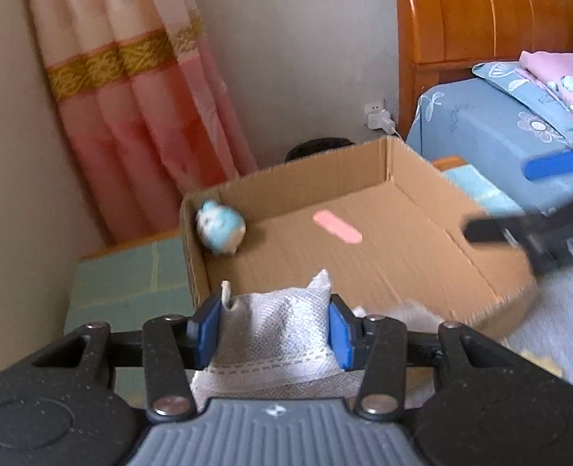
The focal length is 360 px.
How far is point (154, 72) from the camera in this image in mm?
538

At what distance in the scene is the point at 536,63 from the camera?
2.464 ft

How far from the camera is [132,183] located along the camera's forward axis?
0.62 m

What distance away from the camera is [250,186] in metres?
0.38

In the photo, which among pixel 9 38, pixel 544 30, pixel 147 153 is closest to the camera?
pixel 9 38

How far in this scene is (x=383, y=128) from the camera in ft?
3.92

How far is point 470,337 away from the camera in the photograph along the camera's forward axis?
86 mm

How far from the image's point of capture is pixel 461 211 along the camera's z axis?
0.31m

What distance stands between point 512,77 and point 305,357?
1114mm

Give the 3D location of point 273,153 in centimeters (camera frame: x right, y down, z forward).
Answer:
(-4.3, -26.8, 117.2)

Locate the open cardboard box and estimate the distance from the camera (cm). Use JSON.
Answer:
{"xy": [422, 184], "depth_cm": 36.5}

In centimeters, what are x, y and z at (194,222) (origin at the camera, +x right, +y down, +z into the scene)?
(-9.7, -1.1, 36.5)

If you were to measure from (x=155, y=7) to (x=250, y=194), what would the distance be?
0.40 m

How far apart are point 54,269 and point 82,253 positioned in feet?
0.37

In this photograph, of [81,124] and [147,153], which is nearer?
[81,124]

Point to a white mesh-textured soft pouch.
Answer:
[275, 326]

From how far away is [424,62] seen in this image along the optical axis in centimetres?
92.2

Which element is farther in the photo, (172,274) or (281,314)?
(172,274)

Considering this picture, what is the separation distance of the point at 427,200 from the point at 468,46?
0.92 meters
